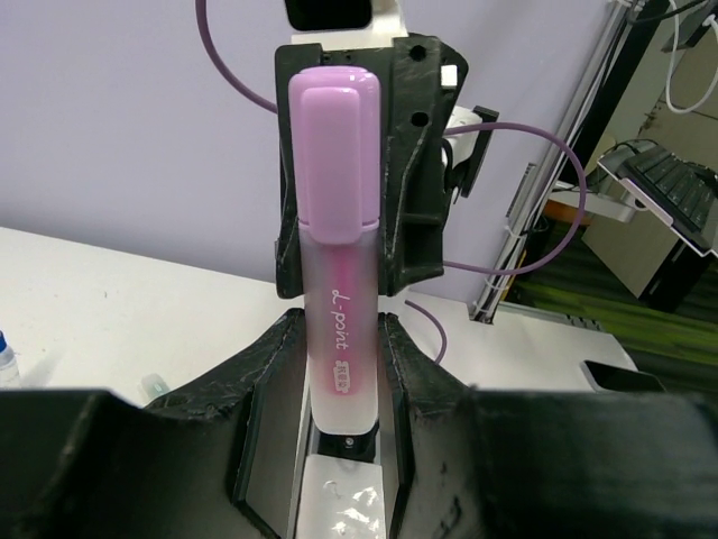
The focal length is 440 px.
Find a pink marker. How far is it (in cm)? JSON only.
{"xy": [334, 101], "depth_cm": 11.0}
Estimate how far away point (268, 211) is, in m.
0.777
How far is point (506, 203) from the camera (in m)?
0.759
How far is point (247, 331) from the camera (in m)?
0.675
